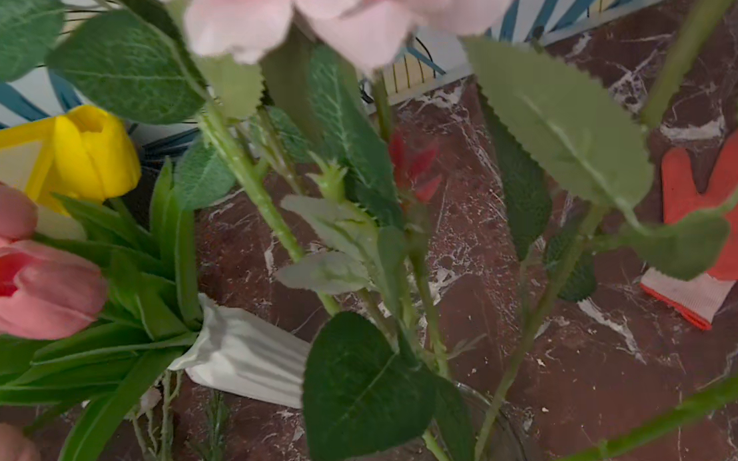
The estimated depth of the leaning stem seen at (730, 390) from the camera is 84 millimetres.
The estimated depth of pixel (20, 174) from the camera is 531 millimetres.
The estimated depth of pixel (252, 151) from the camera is 180 millimetres.
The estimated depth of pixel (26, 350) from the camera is 258 millimetres.
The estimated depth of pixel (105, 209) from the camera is 303 millimetres.
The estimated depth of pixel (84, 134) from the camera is 250 millimetres.
